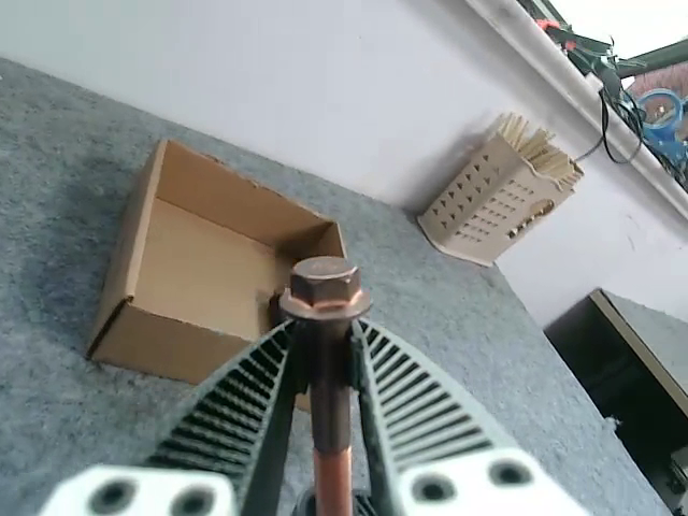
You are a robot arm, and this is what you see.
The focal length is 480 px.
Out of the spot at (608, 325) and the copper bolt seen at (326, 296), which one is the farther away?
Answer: Looks like the spot at (608, 325).
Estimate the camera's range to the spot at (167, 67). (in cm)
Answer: The spot at (167, 67) sits about 41.5 cm away.
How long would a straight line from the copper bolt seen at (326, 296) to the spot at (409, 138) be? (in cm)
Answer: They're about 49.1 cm apart.
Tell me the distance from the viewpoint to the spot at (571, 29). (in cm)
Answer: It's roughly 59.4 cm from the lens.
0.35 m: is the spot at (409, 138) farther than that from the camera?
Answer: yes
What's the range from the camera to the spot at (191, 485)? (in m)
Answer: It's roughly 0.073 m from the lens.
